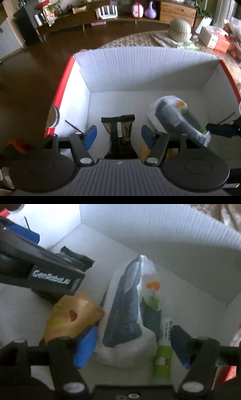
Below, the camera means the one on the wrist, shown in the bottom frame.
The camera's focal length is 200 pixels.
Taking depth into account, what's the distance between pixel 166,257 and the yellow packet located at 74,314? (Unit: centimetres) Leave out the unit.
14.5

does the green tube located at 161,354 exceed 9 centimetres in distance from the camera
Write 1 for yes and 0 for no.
1

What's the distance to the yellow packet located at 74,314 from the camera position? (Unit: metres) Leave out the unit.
0.199

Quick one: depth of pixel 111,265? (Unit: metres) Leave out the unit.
0.285

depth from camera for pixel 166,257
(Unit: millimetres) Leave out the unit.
263

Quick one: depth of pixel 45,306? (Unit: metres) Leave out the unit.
0.253

